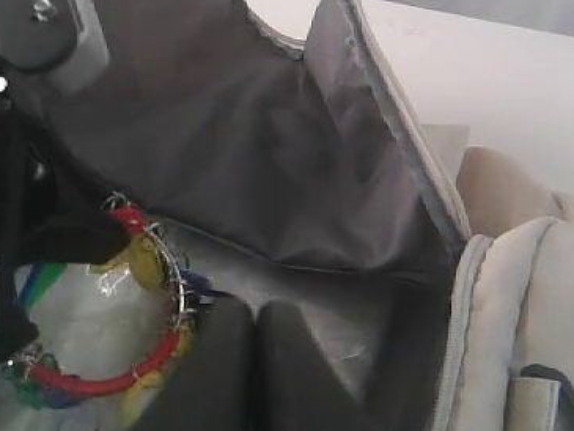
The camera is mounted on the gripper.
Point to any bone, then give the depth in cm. This photo doesn't show any bone.
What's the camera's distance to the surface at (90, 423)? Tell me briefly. 40.5 centimetres.
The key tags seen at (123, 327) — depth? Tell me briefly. Approximately 43.6 centimetres.
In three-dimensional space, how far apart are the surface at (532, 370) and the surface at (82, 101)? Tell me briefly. Somewhere around 30.9 centimetres.
